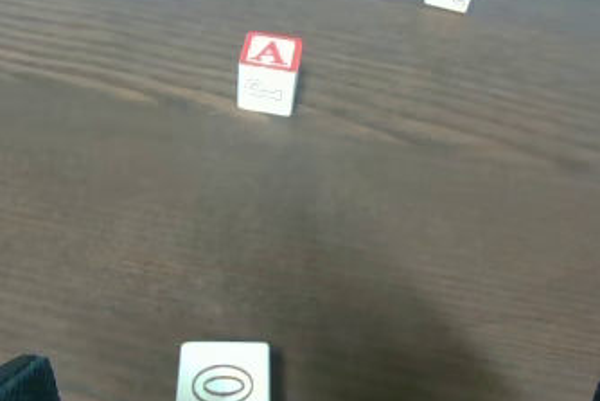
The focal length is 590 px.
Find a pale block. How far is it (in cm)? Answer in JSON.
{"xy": [270, 54], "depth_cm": 29.9}
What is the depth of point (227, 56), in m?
0.344
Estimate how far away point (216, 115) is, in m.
0.311
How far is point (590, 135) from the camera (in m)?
0.339
